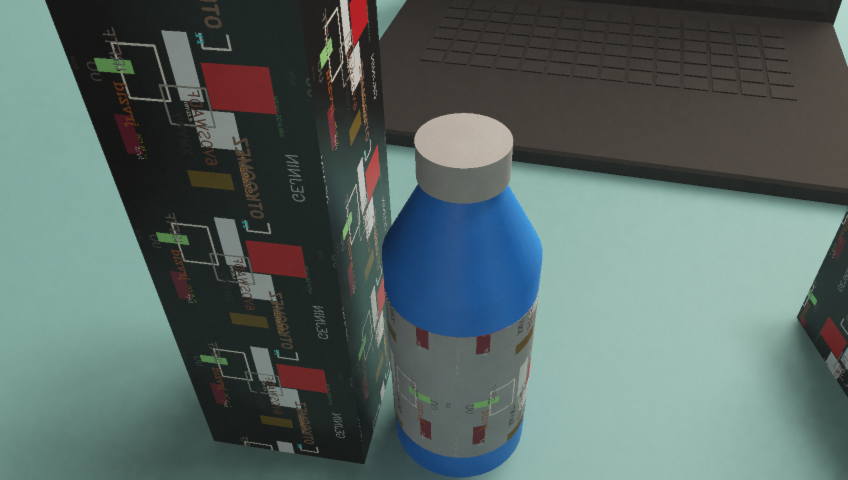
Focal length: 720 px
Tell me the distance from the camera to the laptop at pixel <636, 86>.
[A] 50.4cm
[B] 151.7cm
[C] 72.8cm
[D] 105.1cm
A

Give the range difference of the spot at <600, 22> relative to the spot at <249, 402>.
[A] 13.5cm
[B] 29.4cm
B

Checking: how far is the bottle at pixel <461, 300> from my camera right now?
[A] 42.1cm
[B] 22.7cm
B

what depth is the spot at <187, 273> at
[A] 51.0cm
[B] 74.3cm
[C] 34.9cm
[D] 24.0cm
D

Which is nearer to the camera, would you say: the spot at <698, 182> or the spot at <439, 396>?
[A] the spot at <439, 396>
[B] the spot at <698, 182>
A

